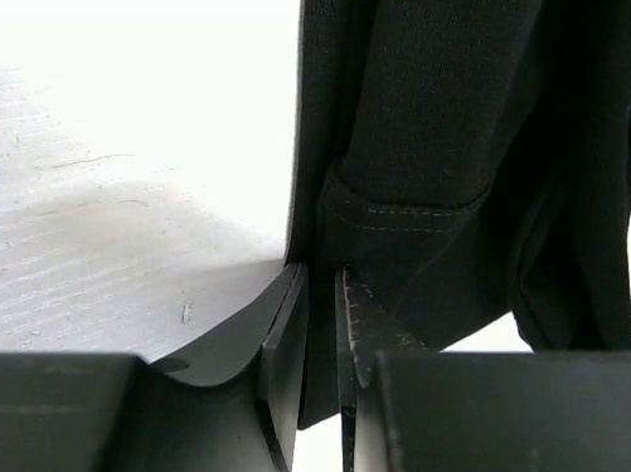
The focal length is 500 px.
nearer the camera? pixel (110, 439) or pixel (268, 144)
pixel (110, 439)
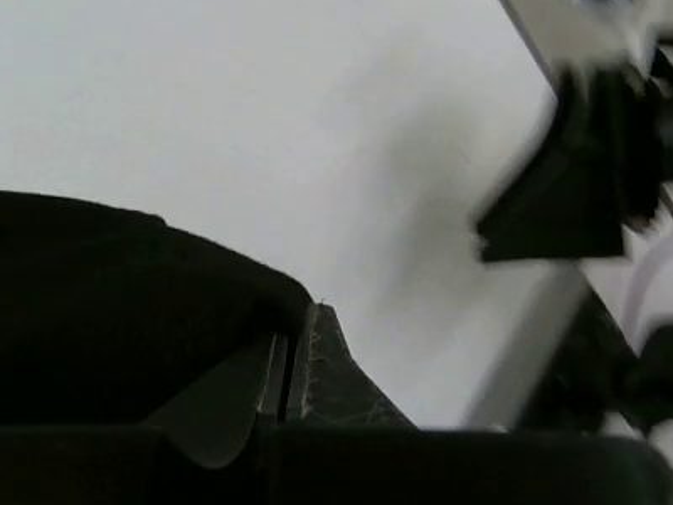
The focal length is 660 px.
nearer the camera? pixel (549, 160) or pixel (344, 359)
pixel (344, 359)
